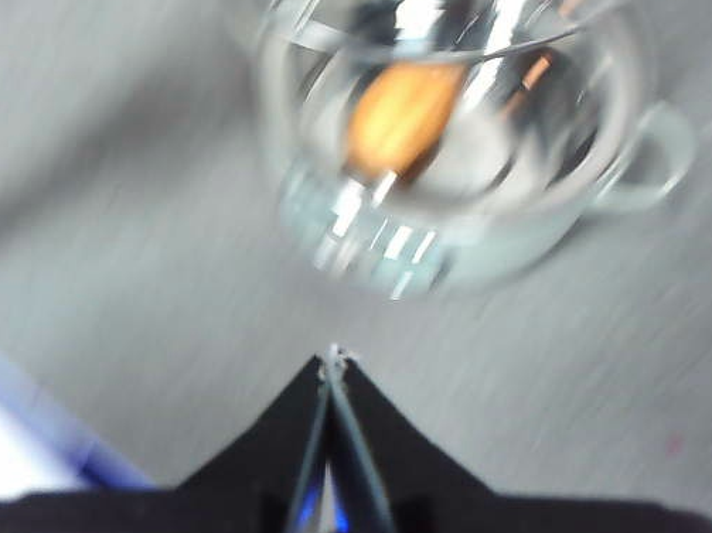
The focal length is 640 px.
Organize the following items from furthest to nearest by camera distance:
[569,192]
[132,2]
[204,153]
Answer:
[132,2] > [204,153] > [569,192]

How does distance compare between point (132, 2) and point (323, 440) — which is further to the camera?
point (132, 2)

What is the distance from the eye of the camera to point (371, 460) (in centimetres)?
8.8

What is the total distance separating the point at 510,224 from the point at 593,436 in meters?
0.187

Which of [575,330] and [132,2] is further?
[132,2]

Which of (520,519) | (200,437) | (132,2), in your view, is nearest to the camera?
(520,519)

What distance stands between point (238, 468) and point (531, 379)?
0.420 m

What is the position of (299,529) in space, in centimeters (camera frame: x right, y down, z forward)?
(-0.8, 3.5, 8.7)

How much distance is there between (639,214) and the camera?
515mm

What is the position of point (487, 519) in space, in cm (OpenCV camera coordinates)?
(1.1, 2.2, 5.7)

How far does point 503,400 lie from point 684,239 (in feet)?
0.641

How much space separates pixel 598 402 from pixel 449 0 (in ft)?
1.007

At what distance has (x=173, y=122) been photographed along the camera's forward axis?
1.739 ft

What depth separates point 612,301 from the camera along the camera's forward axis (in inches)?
19.44

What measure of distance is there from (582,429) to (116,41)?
0.495 meters

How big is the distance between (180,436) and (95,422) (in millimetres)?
62

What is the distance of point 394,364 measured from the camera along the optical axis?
476 millimetres

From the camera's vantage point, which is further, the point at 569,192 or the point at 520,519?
the point at 569,192

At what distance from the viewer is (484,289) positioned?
494mm

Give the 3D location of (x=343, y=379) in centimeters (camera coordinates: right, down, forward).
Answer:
(-0.2, 2.1, 11.7)

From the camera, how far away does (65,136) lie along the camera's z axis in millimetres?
523

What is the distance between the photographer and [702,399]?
473mm

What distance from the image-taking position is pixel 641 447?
463mm
